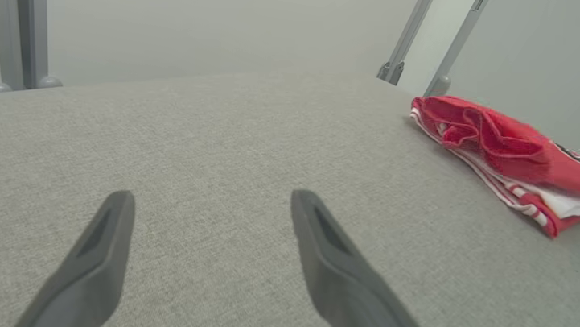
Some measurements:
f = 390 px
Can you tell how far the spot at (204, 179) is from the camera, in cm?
24.8 cm
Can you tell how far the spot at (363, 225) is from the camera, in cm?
26.2 cm
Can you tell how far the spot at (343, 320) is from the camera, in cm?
7.3 cm
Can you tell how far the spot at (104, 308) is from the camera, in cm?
7.5 cm
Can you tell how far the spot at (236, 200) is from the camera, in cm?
23.9 cm
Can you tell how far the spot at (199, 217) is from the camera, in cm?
21.6 cm
